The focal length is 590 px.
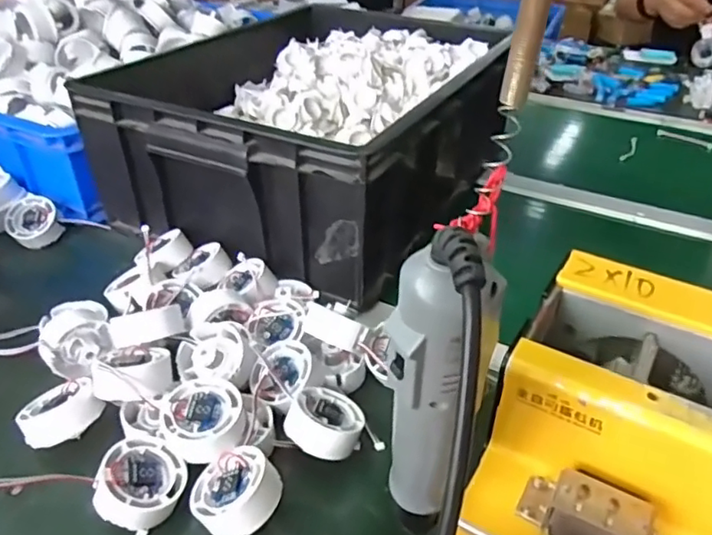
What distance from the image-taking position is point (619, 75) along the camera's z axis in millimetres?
1163

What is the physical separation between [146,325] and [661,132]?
847mm

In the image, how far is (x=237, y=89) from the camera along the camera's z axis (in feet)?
2.570

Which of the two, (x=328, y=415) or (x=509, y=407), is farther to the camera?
(x=328, y=415)

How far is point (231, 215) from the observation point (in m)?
0.625

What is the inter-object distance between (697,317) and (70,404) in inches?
16.38

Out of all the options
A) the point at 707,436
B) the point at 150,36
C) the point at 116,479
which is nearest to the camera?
the point at 707,436

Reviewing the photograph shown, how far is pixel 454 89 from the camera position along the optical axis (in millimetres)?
598

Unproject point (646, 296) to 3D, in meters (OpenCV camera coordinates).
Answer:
(0.172, 0.017, 0.346)

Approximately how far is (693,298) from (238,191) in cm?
43.0

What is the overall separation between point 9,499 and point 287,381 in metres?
0.205

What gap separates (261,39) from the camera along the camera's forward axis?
0.814 meters

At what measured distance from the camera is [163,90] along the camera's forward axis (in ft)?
2.363

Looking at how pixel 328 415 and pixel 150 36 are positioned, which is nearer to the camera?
pixel 328 415

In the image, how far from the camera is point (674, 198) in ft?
3.118

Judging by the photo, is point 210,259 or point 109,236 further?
point 109,236

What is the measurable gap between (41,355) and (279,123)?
0.358 m

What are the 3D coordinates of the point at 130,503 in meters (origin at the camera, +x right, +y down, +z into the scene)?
(-0.140, 0.147, 0.366)

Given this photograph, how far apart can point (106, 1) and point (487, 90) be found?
496 millimetres

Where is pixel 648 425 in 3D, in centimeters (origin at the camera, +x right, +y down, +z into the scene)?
(13.8, 7.4, 27.4)

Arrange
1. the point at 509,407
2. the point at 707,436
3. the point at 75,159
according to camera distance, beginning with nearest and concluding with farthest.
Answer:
1. the point at 707,436
2. the point at 509,407
3. the point at 75,159

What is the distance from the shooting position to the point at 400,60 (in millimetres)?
744

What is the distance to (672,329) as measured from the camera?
0.336m
